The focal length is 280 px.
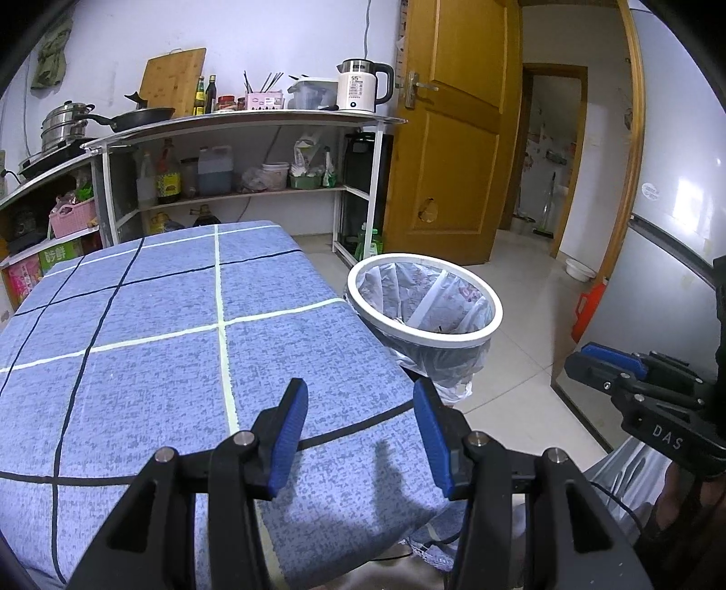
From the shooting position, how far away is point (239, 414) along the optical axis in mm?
176

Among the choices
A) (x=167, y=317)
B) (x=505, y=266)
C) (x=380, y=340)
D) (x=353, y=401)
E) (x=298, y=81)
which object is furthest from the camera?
(x=505, y=266)

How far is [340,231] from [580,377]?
1412mm

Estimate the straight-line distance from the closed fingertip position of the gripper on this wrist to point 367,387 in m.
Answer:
0.09

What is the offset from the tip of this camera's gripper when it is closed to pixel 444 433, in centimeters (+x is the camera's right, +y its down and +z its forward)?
(2.7, 0.4, -5.1)

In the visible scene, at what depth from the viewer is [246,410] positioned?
0.18 metres

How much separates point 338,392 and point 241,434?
0.447 feet

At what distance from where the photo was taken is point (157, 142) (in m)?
0.77

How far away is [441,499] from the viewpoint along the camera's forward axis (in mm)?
138

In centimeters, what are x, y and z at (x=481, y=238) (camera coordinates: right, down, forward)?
(72.9, -43.2, 151.9)

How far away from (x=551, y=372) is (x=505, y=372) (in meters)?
0.22

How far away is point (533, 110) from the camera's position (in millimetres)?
2055

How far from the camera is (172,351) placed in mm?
218

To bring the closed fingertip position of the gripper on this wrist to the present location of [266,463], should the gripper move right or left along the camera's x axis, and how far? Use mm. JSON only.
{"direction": "left", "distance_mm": 26}

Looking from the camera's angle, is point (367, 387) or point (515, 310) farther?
point (515, 310)

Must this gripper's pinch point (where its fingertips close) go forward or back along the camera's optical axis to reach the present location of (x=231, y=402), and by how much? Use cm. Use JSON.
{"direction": "forward", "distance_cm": 5.3}

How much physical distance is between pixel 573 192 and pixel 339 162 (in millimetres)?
2056

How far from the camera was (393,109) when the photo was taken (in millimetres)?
1009

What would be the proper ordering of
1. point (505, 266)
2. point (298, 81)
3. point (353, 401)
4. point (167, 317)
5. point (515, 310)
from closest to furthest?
point (353, 401) → point (167, 317) → point (298, 81) → point (515, 310) → point (505, 266)

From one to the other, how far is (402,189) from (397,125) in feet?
0.95

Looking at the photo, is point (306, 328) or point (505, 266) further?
point (505, 266)

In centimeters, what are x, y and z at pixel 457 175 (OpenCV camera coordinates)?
(48.7, -67.4, 121.3)

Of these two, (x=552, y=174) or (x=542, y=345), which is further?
(x=552, y=174)

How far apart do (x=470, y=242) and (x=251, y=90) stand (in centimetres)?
137.0

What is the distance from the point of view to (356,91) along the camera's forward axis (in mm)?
755

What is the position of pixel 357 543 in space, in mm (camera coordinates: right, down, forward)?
(-1, 125, 112)

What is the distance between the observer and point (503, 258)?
1.82m
